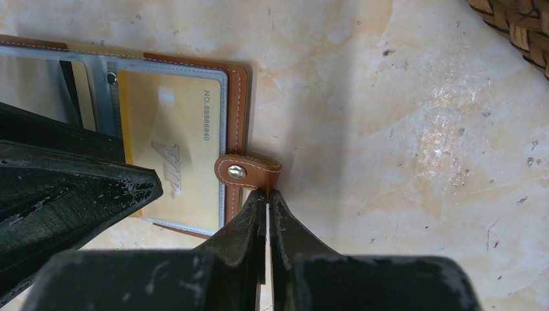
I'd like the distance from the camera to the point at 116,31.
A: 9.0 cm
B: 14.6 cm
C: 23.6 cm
B
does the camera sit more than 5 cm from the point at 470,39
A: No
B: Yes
B
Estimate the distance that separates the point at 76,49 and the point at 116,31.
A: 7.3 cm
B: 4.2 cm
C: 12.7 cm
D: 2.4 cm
D
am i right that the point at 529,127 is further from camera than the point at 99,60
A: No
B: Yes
A
